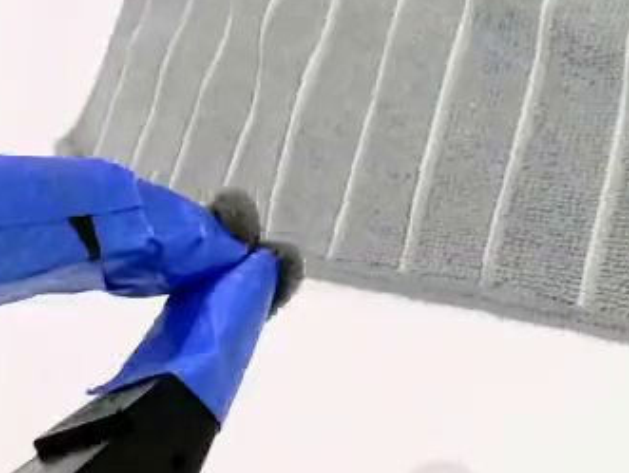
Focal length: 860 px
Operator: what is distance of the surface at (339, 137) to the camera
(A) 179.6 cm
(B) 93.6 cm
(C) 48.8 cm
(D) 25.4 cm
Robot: (D)
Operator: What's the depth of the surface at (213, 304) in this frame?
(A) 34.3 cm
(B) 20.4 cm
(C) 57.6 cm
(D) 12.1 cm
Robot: (D)
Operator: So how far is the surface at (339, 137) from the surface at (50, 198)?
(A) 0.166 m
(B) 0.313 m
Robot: (A)
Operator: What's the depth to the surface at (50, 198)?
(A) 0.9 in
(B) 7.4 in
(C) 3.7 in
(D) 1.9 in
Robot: (C)
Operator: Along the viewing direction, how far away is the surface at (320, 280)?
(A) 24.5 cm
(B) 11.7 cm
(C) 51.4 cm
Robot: (A)
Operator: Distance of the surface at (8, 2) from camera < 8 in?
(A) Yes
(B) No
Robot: (B)
